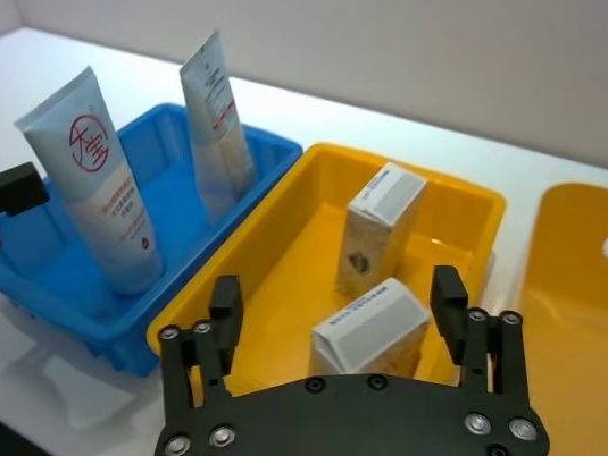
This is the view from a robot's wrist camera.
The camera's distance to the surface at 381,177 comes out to 12.8 inches.
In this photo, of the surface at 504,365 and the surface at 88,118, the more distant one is the surface at 88,118.
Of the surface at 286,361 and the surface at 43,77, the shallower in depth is the surface at 286,361.
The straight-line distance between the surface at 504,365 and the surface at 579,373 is 9.7 inches.
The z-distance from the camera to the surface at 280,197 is 14.6 inches.
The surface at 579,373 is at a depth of 12.7 inches.
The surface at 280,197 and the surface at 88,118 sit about 5.9 inches from each other.
